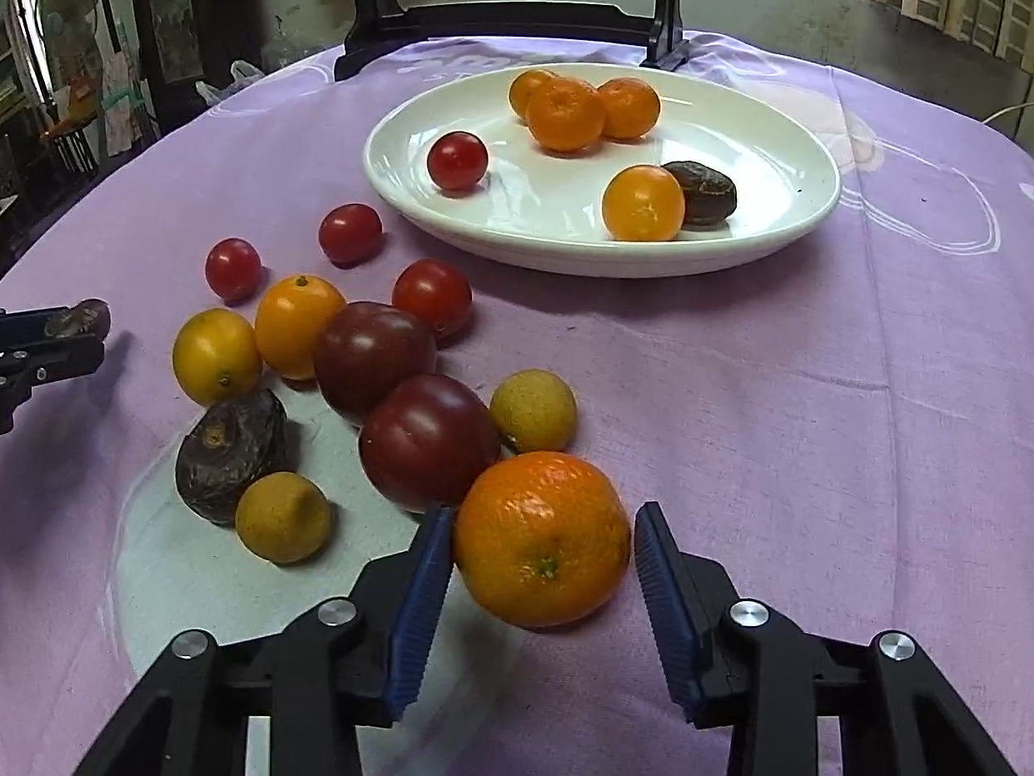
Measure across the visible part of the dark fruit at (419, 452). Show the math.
True size ≈ 3.8 cm
Edges: (383, 495), (473, 391)
Size in pixels = √((473 - 383)² + (495 - 391)²) = 138 px
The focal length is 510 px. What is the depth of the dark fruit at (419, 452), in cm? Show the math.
Depth = focal length × true size / size in pixels = 510 × 3.8 / 138 = 14.0 cm
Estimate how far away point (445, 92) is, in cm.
29.8
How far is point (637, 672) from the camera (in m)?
0.116
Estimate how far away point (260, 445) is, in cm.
14.1
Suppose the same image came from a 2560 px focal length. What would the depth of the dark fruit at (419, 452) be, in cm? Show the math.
Depth = focal length × true size / size in pixels = 2560 × 3.8 / 138 = 70.5 cm
